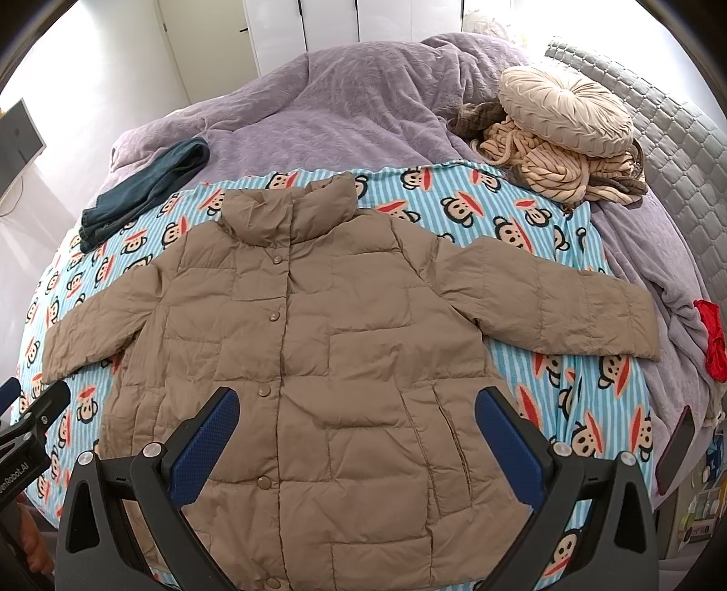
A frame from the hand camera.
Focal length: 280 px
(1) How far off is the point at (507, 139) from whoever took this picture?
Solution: The camera is 50.9 cm from the point at (507, 139).
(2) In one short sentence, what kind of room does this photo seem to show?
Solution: It looks like a bedroom with a bed in it.
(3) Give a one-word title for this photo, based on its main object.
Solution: Jacket
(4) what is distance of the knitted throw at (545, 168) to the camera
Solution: Looks like 43.0 cm.
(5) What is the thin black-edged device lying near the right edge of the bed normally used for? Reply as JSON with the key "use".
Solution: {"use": "making calls, sending messages and using apps"}
